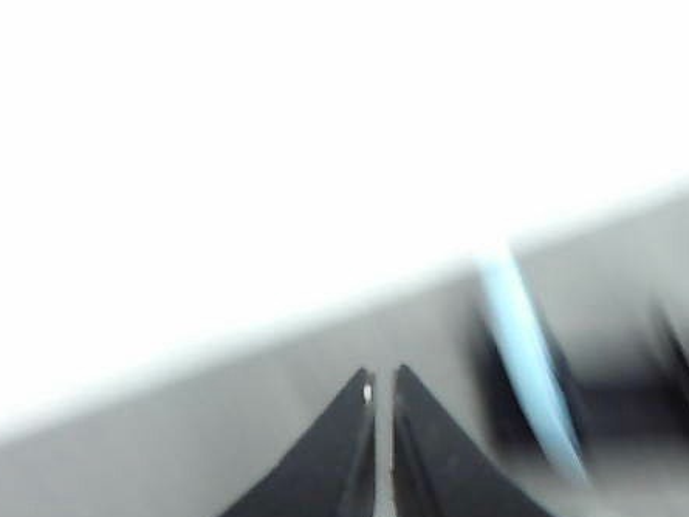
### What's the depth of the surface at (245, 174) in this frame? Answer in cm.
74 cm

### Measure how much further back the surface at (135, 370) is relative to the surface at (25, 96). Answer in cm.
19 cm

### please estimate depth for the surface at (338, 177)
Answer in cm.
79 cm

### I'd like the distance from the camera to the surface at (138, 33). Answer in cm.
62 cm

